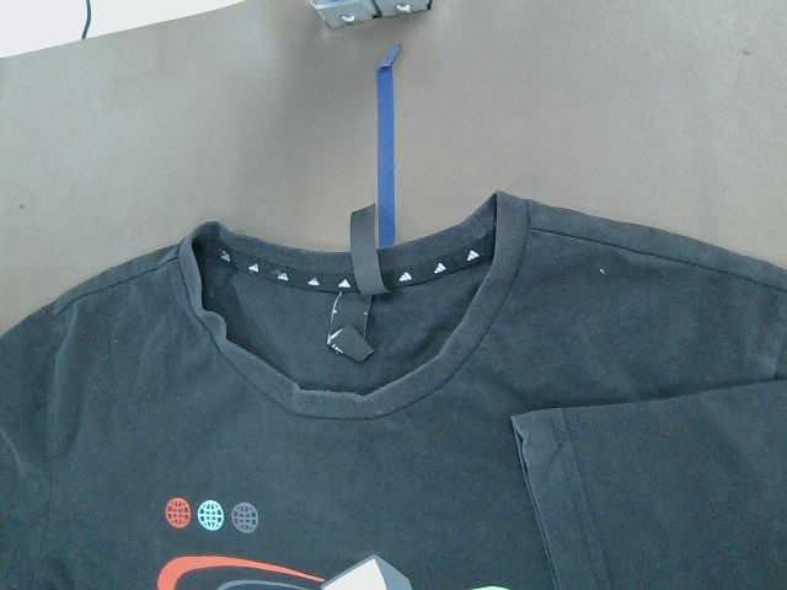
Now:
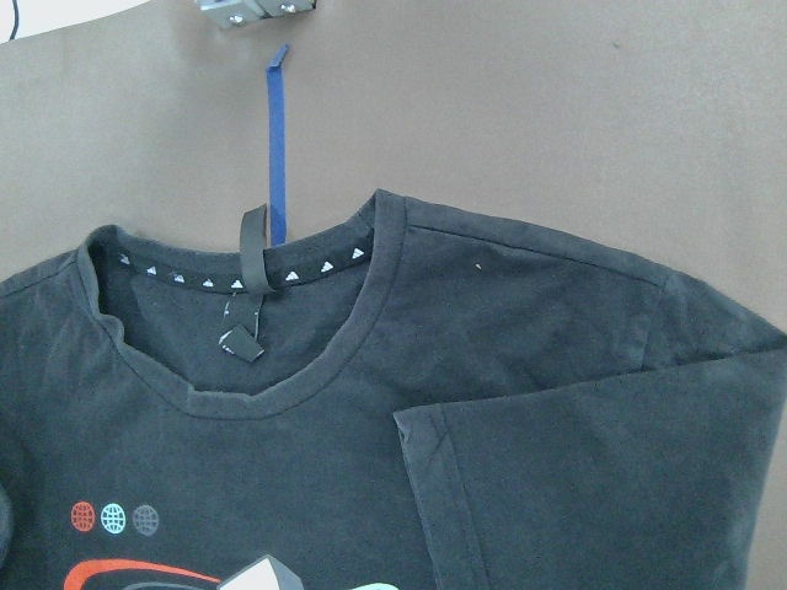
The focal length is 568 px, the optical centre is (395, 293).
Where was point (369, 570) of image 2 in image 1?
[482, 573]
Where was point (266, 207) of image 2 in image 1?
[374, 206]
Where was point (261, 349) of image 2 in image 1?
[370, 349]
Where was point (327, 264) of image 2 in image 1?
[440, 266]
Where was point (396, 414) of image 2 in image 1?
[514, 418]
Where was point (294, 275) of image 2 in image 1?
[407, 276]
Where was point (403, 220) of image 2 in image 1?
[526, 223]
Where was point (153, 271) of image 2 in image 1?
[255, 268]
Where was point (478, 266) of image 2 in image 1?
[603, 271]
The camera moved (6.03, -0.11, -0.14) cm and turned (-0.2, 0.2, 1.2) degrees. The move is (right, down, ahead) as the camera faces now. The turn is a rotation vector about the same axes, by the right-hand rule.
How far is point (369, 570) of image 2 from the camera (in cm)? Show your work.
In image 1: (482, 573)
Lens distortion: small
Without the rotation = (482, 573) rotated by (0.2, -0.2, -1.2) degrees = (486, 569)
Disparity in x = 486 - 369 = 117 px
Pixels from centre = 486 - 395 = 91 px
Depth = (focal length * move right - pixels from centre * move ahead) / disparity = (568 * 6.03 - 91 * (-0.14)) / 117 = (3425.04 - (-12.74)) / 117 = 3437.78 / 117 = 29.4 cm
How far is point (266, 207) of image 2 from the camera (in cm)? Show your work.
In image 1: (374, 206)
Lens distortion: small
Without the rotation = (374, 206) rotated by (0.2, -0.2, -1.2) degrees = (370, 204)
Disparity in x = 370 - 266 = 104 px
Pixels from centre = 370 - 395 = -25 px
Depth = (focal length * move right - pixels from centre * move ahead) / disparity = (568 * 6.03 - (-25) * (-0.14)) / 104 = (3425.04 - 3.5) / 104 = 3421.54 / 104 = 32.9 cm
